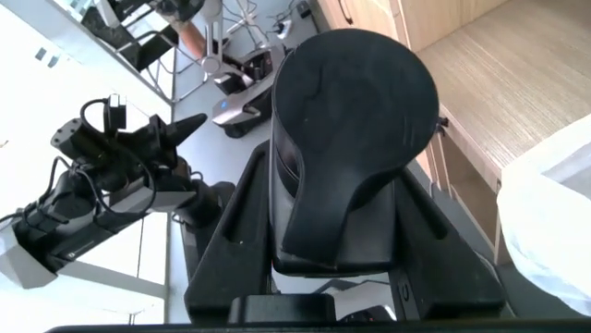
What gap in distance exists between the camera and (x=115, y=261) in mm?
1655

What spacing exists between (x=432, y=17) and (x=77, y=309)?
6.252 ft

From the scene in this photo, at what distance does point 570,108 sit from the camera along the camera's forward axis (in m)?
0.50

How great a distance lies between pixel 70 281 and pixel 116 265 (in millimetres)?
292

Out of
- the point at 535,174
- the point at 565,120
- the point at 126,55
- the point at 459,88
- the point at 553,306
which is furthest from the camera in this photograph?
the point at 126,55

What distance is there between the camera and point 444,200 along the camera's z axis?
3.822 ft

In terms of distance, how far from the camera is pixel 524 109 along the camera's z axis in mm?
533

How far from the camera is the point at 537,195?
14.81 inches

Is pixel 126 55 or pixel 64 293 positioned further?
pixel 126 55

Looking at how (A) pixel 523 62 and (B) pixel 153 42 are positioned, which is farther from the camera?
(B) pixel 153 42

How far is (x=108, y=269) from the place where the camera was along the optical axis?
1.51 m

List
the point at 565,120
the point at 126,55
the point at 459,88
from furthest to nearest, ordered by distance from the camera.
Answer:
the point at 126,55, the point at 459,88, the point at 565,120

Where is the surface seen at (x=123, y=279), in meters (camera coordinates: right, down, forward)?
(-0.895, 0.597, 1.556)

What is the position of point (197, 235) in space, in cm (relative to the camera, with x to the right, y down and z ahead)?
(-20.5, 14.7, 63.0)

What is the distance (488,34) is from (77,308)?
1970 millimetres

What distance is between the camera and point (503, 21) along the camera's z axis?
64.7cm

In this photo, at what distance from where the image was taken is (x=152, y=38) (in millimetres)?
2456

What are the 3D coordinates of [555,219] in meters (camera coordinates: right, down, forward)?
(0.308, 0.065, 0.355)

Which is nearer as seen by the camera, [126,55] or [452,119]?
[452,119]

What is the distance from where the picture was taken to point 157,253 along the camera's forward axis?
192.2cm

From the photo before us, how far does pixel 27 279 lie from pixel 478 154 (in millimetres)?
840

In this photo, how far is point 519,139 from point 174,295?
1840 millimetres

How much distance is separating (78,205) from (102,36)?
2.30 m
